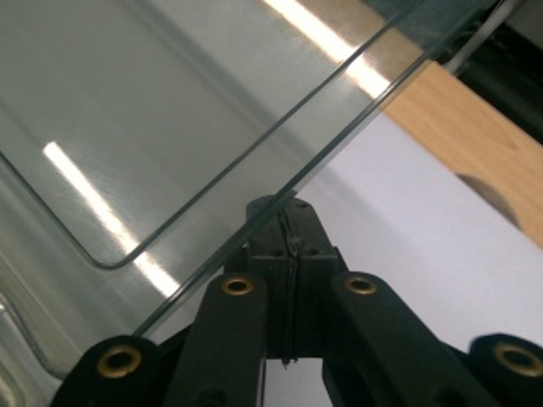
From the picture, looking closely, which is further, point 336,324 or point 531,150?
point 531,150

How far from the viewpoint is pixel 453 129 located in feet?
0.703

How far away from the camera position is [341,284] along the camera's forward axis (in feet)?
0.234

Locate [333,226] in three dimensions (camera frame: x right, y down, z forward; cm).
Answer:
(2.2, 0.8, 13.4)

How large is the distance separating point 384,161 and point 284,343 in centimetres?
10.2

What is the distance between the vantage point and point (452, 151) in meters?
0.205

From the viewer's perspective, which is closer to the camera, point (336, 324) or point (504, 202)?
point (336, 324)

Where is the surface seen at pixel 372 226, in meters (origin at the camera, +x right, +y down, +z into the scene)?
(0.037, 0.008, 0.139)

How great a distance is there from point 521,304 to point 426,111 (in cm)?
11.4

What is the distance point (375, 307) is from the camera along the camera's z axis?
0.065m

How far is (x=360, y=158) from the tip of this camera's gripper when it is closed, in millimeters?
60

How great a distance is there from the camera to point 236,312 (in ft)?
0.207

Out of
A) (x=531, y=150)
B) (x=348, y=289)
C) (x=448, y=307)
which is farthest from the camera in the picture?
(x=531, y=150)

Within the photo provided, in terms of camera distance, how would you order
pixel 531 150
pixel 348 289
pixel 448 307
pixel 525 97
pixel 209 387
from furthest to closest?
1. pixel 525 97
2. pixel 531 150
3. pixel 448 307
4. pixel 348 289
5. pixel 209 387

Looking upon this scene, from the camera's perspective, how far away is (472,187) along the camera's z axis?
0.196 metres

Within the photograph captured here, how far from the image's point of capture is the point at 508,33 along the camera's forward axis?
1.564m

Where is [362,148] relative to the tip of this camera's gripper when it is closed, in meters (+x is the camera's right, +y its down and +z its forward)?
(0.037, -0.029, 0.044)

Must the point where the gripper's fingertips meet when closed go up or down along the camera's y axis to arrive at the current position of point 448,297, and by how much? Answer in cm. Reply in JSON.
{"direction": "down", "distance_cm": 2.7}

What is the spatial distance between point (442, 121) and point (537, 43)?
1.345 m

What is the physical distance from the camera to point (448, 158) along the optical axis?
20.1 cm

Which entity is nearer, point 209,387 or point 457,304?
point 209,387

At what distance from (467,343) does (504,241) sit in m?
0.054

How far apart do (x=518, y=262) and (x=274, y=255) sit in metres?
0.123

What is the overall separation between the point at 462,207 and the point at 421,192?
0.062 feet

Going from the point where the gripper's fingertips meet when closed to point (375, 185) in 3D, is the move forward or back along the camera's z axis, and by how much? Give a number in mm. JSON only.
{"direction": "forward", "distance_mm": 37}

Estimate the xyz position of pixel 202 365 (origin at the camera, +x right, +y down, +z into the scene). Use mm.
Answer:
(-10, 23, 51)

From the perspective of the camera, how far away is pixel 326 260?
0.079 metres
